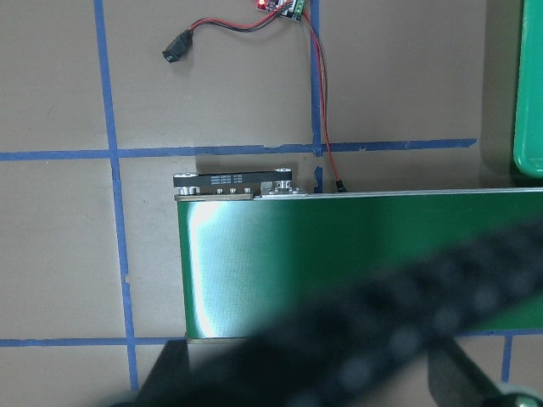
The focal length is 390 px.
Question: which is deeper the spot at pixel 10,381 or the spot at pixel 308,203
Answer: spot at pixel 10,381

Question: what depth is the spot at pixel 281,155 at
Measure in millimetres. A rough figure will do.
Answer: 463

Question: What's the straight distance from the spot at pixel 266,102 over to the spot at pixel 10,381? Measure in millimetres. A rough figure will do.
Answer: 495

Question: The spot at pixel 76,116 — depth? Measure in millimetres. A rough figure will do.
Answer: 458

Question: Report the depth value at the spot at pixel 143,108. Measure in millimetres. A rough figure will do.
Answer: 456

